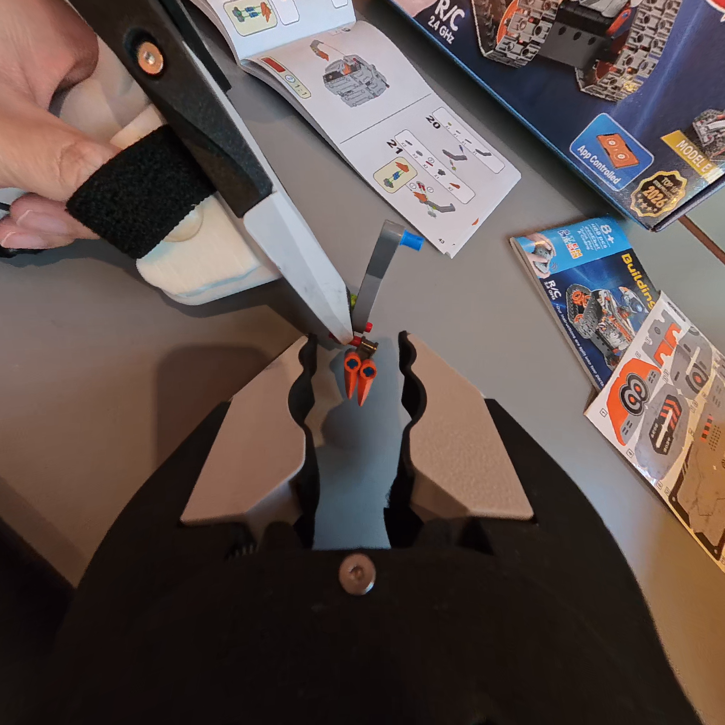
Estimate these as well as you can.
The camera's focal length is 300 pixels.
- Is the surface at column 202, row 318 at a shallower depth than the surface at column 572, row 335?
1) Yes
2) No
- 1
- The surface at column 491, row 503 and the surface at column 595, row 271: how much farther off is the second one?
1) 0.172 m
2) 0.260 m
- 1
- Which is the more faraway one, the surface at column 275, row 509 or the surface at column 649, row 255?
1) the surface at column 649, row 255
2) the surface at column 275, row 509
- 1
